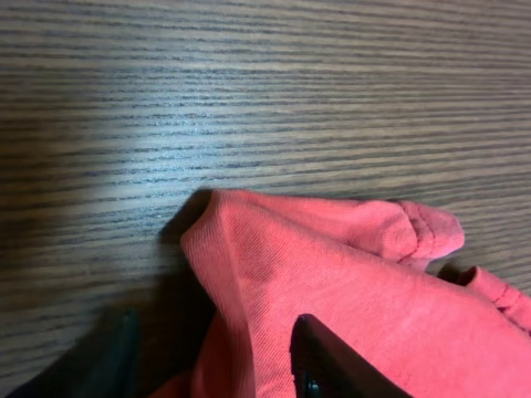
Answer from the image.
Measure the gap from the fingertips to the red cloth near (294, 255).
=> Around 3 cm to the red cloth near (294, 255).
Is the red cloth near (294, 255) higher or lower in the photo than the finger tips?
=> The red cloth near (294, 255) is higher in the photo.
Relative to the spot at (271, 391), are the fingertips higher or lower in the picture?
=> The fingertips are higher in the picture.
